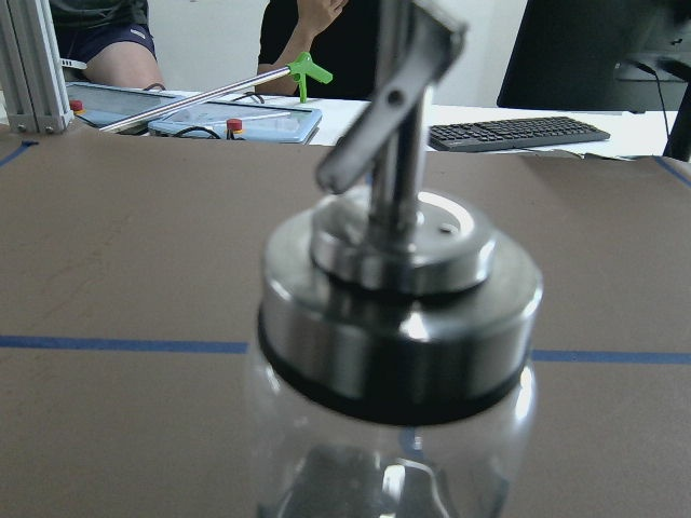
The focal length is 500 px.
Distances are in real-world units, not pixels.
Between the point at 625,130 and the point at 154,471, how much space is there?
128.6cm

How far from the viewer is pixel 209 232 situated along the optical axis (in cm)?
43.6

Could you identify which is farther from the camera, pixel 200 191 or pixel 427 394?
pixel 200 191

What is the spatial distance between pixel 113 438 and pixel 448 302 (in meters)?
0.229

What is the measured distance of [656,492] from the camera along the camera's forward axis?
242 millimetres

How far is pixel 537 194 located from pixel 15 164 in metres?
0.572

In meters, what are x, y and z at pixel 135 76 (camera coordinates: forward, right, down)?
(1.365, -0.578, -0.496)

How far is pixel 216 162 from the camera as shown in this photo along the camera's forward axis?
1.902 ft

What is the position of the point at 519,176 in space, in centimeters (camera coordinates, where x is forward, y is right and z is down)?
(60.8, 21.0, -9.9)

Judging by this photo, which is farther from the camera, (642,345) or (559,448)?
(642,345)

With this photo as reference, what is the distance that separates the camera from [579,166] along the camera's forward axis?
654 mm

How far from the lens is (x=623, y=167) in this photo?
0.661 meters

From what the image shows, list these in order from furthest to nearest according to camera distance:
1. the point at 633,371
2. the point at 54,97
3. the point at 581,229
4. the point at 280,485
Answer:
1. the point at 54,97
2. the point at 581,229
3. the point at 633,371
4. the point at 280,485

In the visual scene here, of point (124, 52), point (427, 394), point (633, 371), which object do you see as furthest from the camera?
point (124, 52)

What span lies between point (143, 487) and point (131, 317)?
0.430 ft

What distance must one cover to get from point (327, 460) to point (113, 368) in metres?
0.222

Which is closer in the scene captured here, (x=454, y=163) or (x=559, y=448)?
(x=559, y=448)

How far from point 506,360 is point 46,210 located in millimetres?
476

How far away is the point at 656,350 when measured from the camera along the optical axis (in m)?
0.336

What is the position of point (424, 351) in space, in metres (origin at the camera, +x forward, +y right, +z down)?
(0.074, 0.012, 0.014)

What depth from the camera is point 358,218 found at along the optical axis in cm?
8.7

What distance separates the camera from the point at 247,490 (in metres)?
0.228

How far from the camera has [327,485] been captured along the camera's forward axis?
11.5 cm
